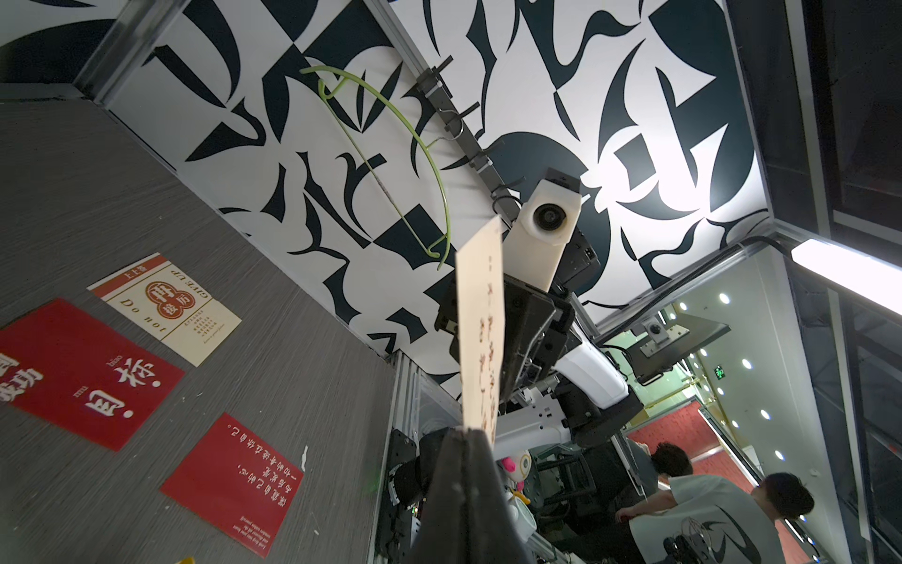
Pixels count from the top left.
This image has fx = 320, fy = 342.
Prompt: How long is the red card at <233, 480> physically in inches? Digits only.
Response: 5.5

